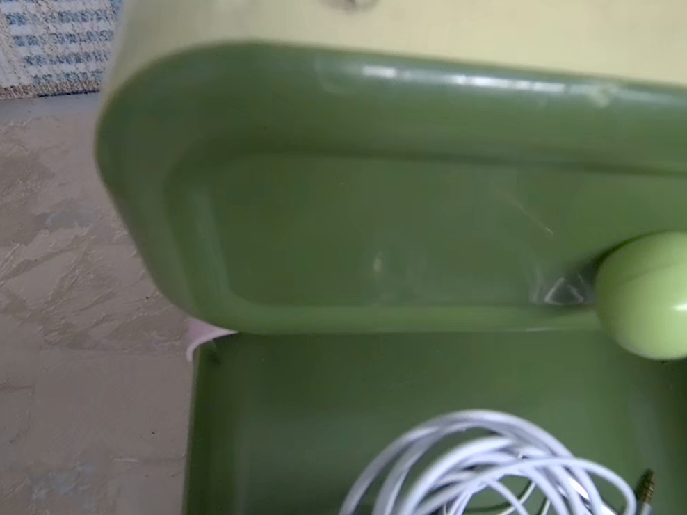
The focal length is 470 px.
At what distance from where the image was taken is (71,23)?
13.85 inches

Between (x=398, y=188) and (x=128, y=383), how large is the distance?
0.232m

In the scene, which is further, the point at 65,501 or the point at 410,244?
the point at 65,501

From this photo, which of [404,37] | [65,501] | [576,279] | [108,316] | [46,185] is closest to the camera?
[404,37]

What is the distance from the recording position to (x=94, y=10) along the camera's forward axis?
35.0cm

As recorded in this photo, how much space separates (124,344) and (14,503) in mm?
82

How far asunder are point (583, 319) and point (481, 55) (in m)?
0.072

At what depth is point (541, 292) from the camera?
0.316 feet

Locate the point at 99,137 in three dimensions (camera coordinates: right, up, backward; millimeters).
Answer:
(-31, 14, -66)

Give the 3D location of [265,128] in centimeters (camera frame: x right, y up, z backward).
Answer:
(-1.0, 1.5, -6.4)

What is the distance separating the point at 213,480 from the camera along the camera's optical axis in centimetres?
13.9

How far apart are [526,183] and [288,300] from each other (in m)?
0.051

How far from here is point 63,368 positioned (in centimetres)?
25.7

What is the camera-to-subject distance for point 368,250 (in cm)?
8.3

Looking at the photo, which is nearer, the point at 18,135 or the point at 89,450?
the point at 89,450

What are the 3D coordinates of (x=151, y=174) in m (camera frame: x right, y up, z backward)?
(-0.026, 0.010, -0.069)

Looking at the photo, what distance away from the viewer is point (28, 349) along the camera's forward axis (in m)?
0.261

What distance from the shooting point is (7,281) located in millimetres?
280

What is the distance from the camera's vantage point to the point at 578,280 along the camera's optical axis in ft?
0.305

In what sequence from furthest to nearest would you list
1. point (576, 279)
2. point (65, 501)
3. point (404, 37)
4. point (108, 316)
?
point (108, 316)
point (65, 501)
point (576, 279)
point (404, 37)

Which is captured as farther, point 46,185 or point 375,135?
point 46,185

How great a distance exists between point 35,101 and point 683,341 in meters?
0.407
